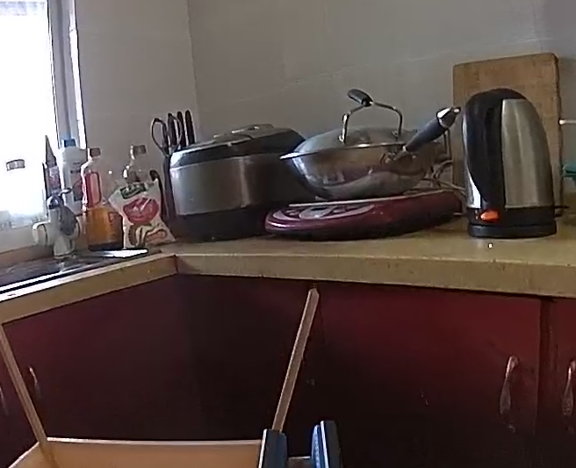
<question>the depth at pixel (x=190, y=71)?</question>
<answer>1811 mm</answer>
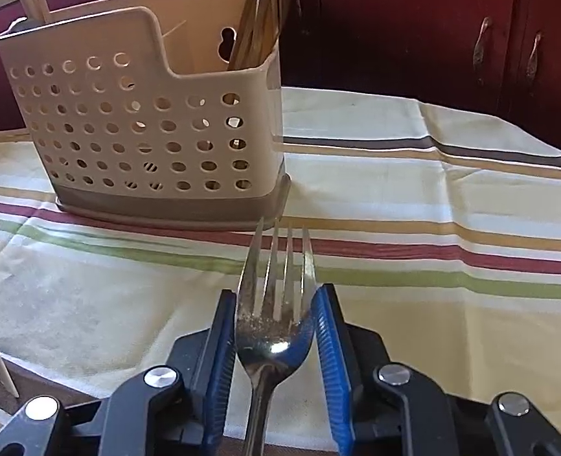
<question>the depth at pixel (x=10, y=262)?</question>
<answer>238 mm</answer>
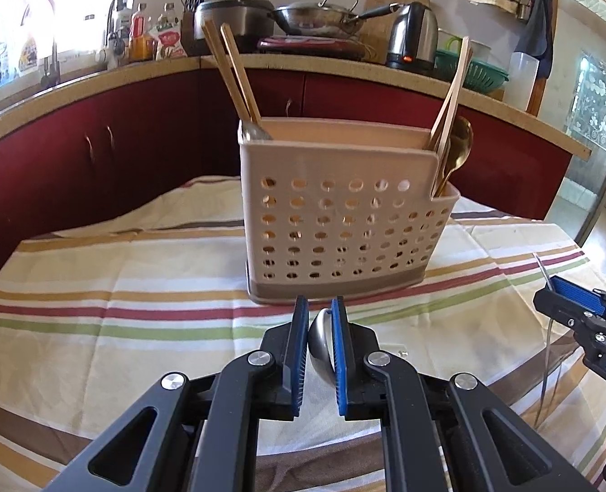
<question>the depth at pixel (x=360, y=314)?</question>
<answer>238 mm</answer>
